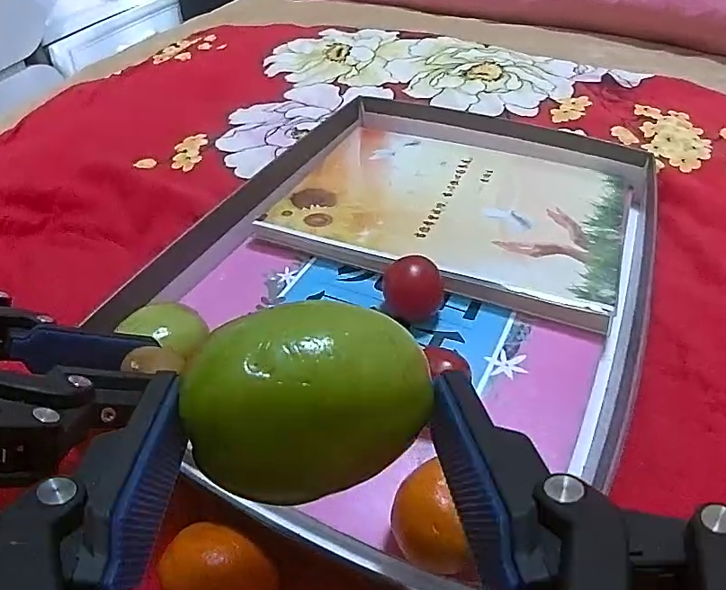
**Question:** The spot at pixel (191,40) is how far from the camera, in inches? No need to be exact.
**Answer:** 25

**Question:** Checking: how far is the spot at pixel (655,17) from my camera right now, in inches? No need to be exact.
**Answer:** 22

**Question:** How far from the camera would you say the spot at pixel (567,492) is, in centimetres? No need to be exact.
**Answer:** 8

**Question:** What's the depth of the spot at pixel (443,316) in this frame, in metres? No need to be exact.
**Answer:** 0.27

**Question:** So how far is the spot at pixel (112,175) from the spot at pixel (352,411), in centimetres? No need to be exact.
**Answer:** 34

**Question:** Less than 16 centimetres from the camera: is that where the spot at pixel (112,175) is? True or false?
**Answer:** false

